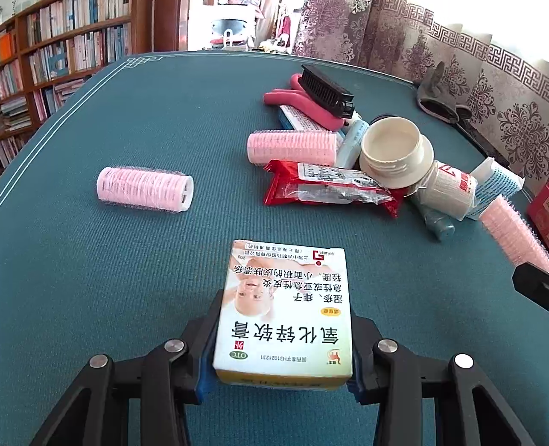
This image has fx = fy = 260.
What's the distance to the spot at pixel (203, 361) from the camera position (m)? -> 0.072 metres
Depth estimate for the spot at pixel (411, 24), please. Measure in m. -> 0.460 metres
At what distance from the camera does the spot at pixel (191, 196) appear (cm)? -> 18.0 centimetres
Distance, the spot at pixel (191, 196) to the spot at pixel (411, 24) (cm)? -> 69.9 centimetres
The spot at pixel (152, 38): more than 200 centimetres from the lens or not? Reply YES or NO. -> NO
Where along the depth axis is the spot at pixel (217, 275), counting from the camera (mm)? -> 150 millimetres
